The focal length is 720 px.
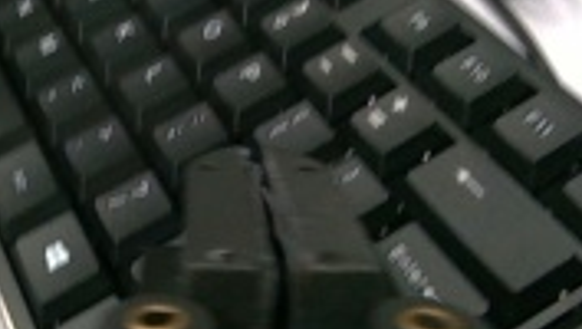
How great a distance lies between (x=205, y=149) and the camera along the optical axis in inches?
6.29

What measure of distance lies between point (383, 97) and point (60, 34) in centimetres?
8.7

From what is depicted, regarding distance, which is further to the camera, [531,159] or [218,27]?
[218,27]

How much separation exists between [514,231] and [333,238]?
0.252 ft

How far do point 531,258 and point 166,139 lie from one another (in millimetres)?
78

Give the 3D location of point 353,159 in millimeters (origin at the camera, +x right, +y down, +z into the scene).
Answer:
(12, -1, 153)

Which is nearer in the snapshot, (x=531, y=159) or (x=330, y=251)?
(x=330, y=251)

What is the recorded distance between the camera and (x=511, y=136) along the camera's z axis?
15.3 cm

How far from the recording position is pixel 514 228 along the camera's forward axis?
0.142 m

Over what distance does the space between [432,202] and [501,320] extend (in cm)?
2.5

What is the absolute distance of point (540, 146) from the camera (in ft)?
0.494

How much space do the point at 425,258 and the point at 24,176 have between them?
91 mm

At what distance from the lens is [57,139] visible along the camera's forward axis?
6.59 inches

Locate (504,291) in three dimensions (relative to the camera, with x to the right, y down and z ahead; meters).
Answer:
(0.037, 0.023, 0.135)

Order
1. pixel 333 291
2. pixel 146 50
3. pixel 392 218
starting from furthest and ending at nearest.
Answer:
pixel 146 50
pixel 392 218
pixel 333 291

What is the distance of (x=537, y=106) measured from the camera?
0.157 meters

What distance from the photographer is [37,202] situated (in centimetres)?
15.6

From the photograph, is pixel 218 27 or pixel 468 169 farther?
pixel 218 27

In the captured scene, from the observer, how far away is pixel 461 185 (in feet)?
0.486

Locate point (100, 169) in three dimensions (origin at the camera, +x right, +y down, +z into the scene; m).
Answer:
(-0.044, 0.001, 0.159)

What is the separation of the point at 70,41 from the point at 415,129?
0.098 meters

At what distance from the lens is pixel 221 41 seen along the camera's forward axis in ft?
0.581

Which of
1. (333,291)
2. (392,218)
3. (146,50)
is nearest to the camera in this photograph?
(333,291)
